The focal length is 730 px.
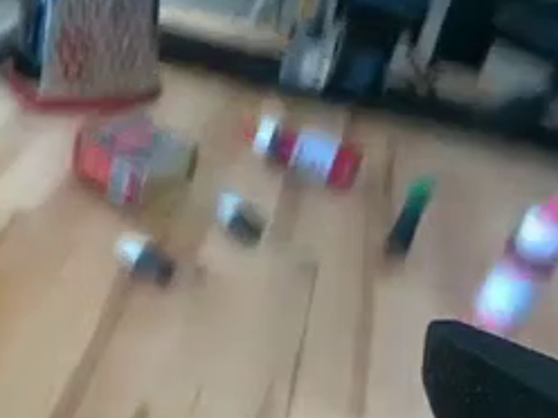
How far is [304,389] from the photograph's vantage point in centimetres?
40.7

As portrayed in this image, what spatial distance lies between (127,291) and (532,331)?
0.819 feet

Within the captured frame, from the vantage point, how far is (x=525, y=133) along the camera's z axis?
2.195ft

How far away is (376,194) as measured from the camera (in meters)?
0.56

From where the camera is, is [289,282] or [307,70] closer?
[289,282]

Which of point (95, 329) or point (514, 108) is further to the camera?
point (514, 108)

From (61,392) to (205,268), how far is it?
12.8 cm

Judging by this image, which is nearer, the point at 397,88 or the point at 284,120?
the point at 284,120

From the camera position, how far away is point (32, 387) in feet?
1.20

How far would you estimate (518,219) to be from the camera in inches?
22.42

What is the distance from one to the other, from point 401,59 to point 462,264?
0.28 meters

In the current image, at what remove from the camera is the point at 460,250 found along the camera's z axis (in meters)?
0.53

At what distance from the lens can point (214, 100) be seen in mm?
638

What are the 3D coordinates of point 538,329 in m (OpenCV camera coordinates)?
(0.156, 0.075, 0.483)

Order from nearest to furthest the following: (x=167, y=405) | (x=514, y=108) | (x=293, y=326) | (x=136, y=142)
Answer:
(x=167, y=405) < (x=293, y=326) < (x=136, y=142) < (x=514, y=108)

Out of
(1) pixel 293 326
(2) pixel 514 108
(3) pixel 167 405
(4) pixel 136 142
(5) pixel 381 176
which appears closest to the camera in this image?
(3) pixel 167 405

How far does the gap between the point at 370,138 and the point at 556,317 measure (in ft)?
0.67

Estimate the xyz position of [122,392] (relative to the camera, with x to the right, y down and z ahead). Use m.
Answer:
(-0.084, 0.098, 0.379)

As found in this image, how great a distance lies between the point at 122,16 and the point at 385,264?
0.29 meters

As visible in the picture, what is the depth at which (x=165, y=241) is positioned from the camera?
0.47 m

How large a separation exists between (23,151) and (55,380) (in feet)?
0.67

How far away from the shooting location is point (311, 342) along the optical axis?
434 millimetres

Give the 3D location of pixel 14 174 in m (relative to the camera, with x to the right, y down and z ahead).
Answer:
(-0.186, -0.025, 0.491)
